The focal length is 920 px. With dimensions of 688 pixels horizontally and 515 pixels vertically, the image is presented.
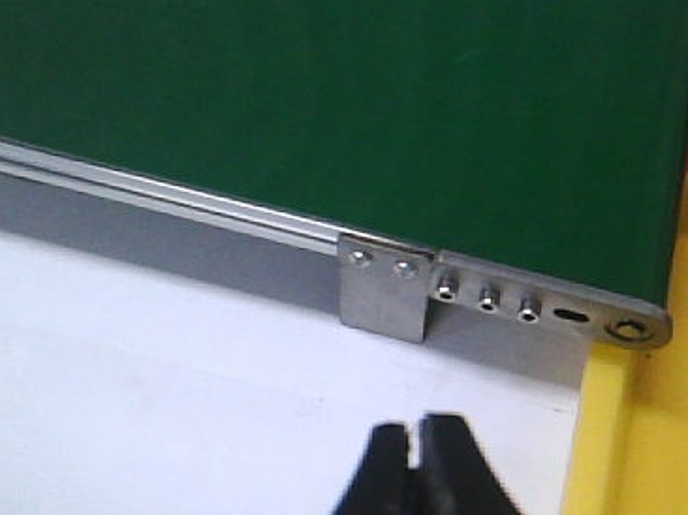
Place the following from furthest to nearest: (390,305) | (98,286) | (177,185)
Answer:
(98,286) > (390,305) > (177,185)

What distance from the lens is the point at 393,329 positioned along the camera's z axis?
13.99 inches

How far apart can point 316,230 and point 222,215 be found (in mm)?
33

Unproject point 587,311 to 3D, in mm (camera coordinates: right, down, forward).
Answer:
(78, 17, 293)

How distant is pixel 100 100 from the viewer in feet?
1.082

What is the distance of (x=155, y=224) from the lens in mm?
388

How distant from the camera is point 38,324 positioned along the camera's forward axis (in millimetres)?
368

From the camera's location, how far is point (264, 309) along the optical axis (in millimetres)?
368

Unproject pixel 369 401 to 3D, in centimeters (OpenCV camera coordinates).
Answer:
(1.0, 5.4, 34.9)

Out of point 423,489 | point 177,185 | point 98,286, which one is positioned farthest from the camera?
point 98,286

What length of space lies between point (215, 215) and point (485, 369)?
0.391 feet

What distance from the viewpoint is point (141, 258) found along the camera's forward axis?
381 millimetres

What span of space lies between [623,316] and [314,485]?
12.6 centimetres

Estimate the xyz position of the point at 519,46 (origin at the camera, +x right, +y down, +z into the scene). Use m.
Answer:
(0.066, -0.079, 0.341)

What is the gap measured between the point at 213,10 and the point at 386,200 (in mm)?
105

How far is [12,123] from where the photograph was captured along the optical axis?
1.066 ft

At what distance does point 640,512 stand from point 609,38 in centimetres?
17.3

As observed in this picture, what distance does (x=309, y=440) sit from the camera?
343mm

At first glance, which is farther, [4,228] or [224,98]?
[4,228]

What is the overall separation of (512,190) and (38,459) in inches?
7.60

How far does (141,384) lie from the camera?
35.5 centimetres

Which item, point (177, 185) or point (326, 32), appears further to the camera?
point (326, 32)
